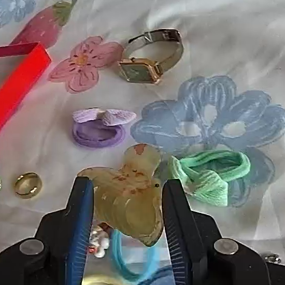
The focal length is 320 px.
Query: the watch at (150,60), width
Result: About 7 cm.
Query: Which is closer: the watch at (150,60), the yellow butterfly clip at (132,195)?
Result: The yellow butterfly clip.
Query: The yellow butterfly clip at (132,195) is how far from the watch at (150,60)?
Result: About 16 cm.
